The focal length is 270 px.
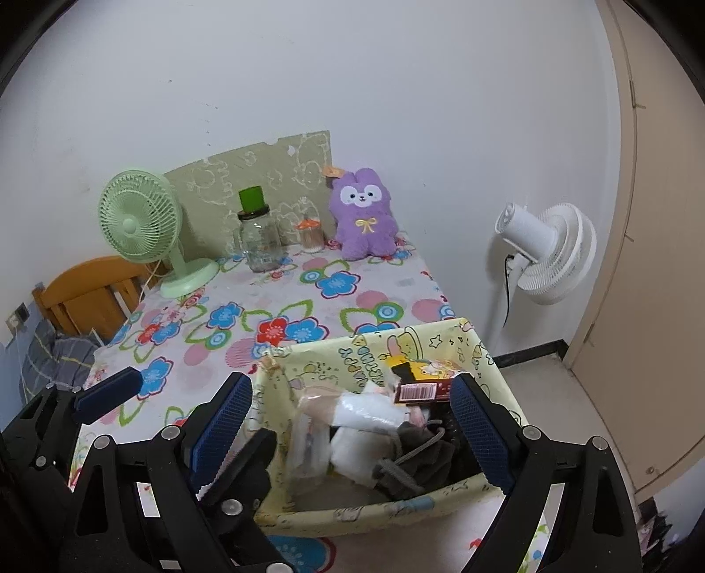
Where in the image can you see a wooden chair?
[88, 291]

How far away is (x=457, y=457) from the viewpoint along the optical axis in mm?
180

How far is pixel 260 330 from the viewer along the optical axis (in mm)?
422

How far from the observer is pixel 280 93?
48.4cm

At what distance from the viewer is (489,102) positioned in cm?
50.4

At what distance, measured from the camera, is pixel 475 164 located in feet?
2.000

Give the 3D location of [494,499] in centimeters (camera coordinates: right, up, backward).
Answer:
(13.2, -18.1, -17.4)

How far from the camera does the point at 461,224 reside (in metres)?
0.708

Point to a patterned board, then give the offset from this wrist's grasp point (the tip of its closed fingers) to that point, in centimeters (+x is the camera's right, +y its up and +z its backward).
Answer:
[270,167], offset (-19.7, 36.8, -46.2)

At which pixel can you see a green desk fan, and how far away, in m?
(141, 225), 0.408 m

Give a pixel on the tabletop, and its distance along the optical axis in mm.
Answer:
[282,309], 463 mm

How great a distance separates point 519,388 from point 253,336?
3.839 ft

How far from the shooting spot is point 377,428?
0.204m

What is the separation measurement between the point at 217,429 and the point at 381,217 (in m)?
0.546

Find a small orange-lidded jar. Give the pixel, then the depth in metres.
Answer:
(309, 236), 0.616 metres

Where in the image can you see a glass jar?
(260, 247)

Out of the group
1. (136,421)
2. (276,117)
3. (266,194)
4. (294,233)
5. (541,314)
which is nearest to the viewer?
(136,421)

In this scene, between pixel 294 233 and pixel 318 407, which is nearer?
pixel 318 407

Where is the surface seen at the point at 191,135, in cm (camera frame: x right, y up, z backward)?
(-40.3, 42.3, -50.8)

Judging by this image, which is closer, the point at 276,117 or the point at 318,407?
the point at 318,407

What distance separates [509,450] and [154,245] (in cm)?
62.1

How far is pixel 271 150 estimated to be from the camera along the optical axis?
56.7cm

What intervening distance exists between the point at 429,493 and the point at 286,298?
0.418 metres
